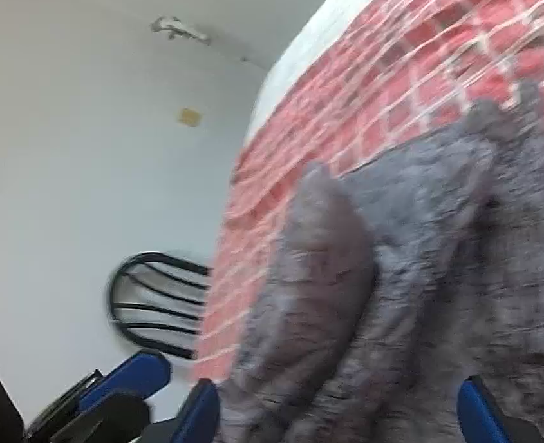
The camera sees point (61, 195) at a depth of 137 cm.
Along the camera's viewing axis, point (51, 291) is 123 cm out.
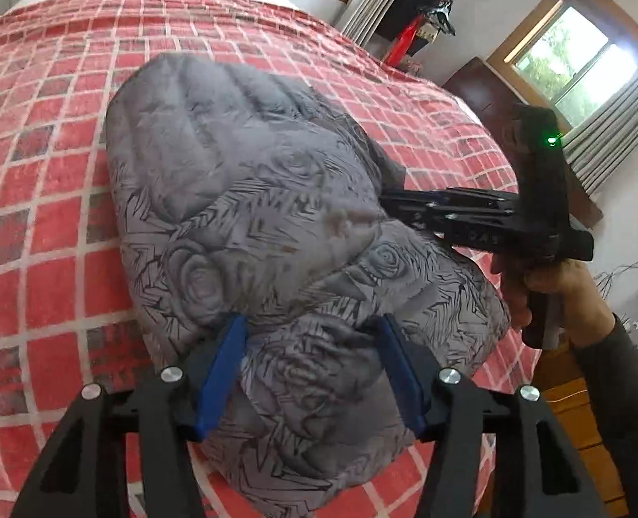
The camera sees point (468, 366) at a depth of 13 cm.
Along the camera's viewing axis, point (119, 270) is 15 cm out.
